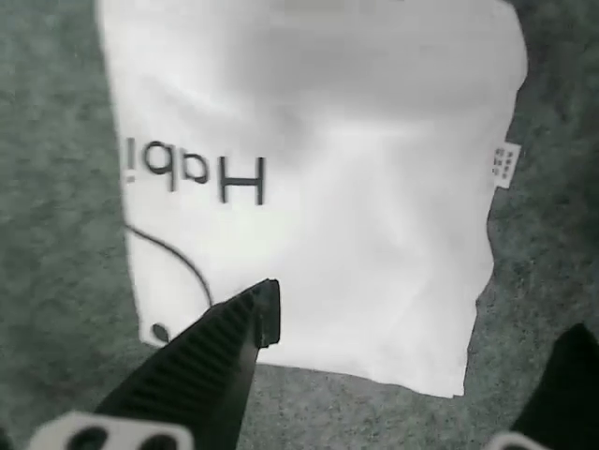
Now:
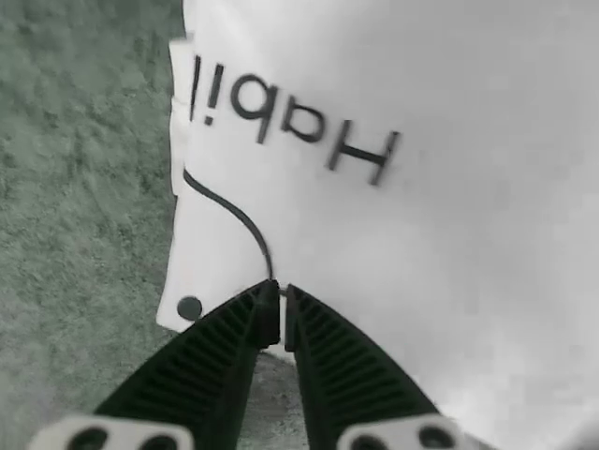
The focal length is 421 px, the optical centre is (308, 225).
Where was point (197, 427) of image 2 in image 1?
on the gripper
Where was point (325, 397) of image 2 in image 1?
on the gripper
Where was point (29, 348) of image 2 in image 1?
[409, 423]
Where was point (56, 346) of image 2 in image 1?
[439, 413]
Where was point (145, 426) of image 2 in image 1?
on the gripper
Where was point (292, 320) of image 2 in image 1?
on the gripper
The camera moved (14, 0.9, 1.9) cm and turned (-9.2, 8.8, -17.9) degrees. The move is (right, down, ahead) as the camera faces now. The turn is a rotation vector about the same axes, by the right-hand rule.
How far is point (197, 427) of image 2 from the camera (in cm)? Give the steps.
Match in image 1: it moves with the camera, so can't triangulate
Estimated depth ≈ 7.8 cm
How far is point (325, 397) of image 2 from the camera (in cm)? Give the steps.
Match in image 1: it moves with the camera, so can't triangulate
Estimated depth ≈ 8.7 cm
